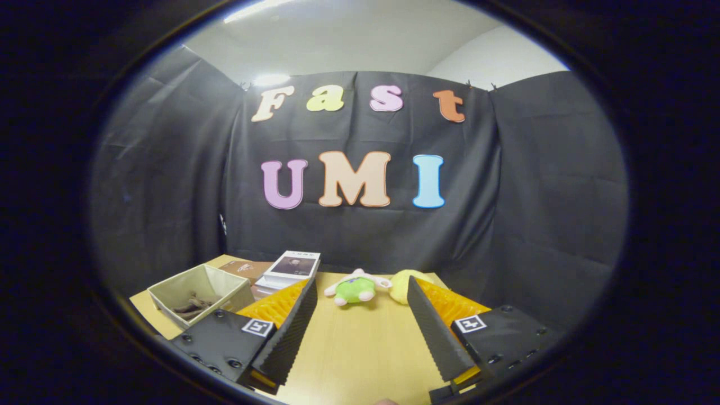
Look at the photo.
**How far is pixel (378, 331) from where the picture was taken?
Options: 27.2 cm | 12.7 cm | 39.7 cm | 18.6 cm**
39.7 cm

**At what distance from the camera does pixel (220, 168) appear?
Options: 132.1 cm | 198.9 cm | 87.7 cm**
87.7 cm

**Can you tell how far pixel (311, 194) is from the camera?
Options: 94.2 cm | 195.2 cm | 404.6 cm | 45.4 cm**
94.2 cm

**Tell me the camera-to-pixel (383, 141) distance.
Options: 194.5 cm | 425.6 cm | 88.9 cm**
88.9 cm

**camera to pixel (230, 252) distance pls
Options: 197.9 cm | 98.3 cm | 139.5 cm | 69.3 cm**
98.3 cm

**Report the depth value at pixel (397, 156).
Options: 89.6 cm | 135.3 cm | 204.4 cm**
89.6 cm

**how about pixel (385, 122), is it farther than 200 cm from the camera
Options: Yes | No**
No

